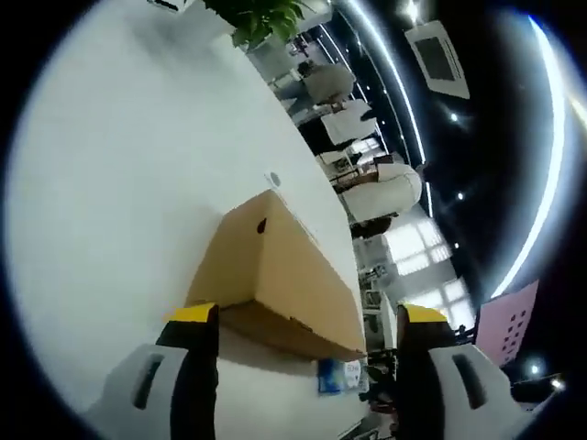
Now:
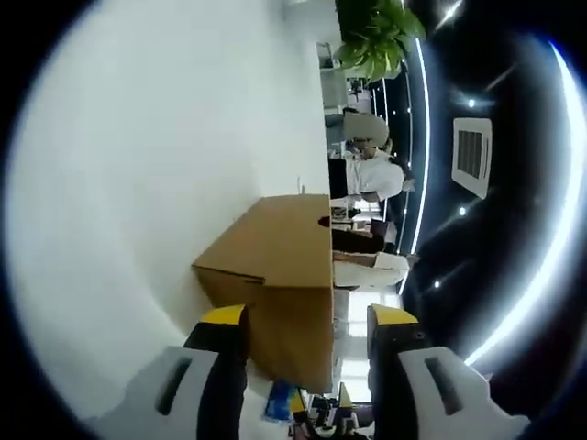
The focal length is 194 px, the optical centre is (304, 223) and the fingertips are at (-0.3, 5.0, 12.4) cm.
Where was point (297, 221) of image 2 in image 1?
[243, 234]
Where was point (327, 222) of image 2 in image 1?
[263, 225]
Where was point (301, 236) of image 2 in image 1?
[249, 251]
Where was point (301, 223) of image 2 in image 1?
[245, 235]
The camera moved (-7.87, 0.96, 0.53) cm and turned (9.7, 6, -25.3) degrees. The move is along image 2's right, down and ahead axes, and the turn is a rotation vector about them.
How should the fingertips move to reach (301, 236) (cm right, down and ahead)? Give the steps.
In image 1: (249, 251)
Lens distortion: small
Without the rotation = (249, 251) rotated by (-9.7, -6, 25.3) degrees = (210, 253)
Shift in x = 210 − 301 = -91 px
Pixels from centre = 210 − 304 = -94 px
Depth = (focal length × move right − pixels from centre × move ahead) ÷ shift = (194 × (-7.87) − (-94) × 0.53) ÷ (-91) = (-1526.78 − (-49.82)) ÷ (-91) = -1476.96 ÷ (-91) = 16.2 cm
Right of the camera = (x − centre x) × depth ÷ focal length = (301 − 304) × 16.2 ÷ 194 = -0.3 cm
Down from the camera = (y − centre y) × depth ÷ focal length = (236 − 223) × 16.2 ÷ 194 = 1.1 cm
Offset = (right, down, depth) − fingertips = (-0.3, 1.1, 16.2) − (-0.3, 5.0, 12.4) = (0.0, -3.9, 3.8) cm
Would closing now pinch that exact spot? no
